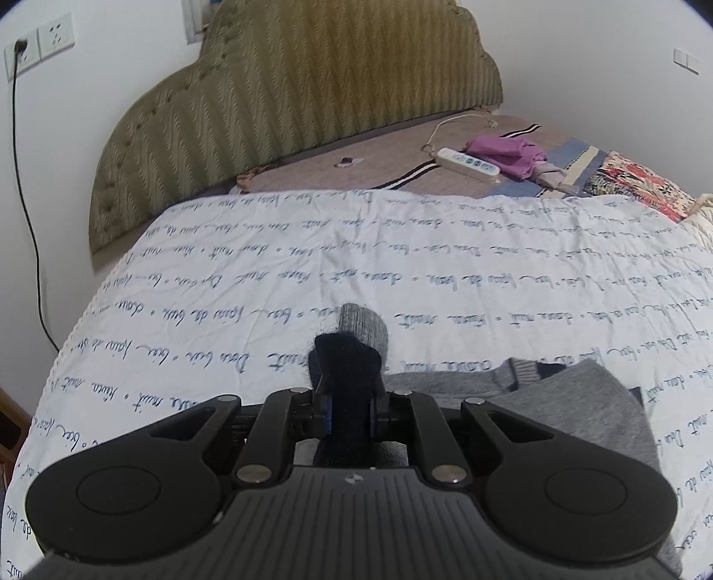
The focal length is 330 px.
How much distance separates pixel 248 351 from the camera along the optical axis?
1.128ft

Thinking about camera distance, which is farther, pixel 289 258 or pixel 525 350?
pixel 289 258

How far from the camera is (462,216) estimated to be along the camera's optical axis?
1.720 ft

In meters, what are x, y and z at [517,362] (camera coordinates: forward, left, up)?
(0.314, -0.174, -0.067)

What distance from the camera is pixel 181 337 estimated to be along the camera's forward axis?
36.0cm

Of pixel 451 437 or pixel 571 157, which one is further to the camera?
pixel 571 157

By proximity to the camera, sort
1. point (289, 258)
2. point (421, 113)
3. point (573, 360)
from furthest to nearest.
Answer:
point (421, 113) > point (289, 258) > point (573, 360)

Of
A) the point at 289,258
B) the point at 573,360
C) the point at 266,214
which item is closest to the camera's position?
the point at 573,360

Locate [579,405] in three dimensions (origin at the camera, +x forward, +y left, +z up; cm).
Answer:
(26.1, -22.6, -10.6)

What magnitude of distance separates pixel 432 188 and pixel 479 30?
136.5 cm

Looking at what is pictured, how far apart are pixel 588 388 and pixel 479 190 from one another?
22.40 inches

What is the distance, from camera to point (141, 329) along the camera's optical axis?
365 millimetres

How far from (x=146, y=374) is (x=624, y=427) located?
0.510 meters

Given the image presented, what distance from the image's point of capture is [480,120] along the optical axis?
1.278 m

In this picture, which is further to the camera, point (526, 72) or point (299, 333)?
point (526, 72)

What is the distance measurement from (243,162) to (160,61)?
0.363m

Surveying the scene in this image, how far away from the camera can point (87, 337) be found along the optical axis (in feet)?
1.144

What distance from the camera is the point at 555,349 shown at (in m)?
0.327

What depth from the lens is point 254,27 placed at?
23.35 inches

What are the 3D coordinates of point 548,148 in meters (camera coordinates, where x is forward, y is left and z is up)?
(1.053, -0.782, 0.595)

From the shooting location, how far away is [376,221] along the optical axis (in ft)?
1.701

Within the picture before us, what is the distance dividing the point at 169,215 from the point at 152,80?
0.357 metres

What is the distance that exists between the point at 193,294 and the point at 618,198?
908 mm
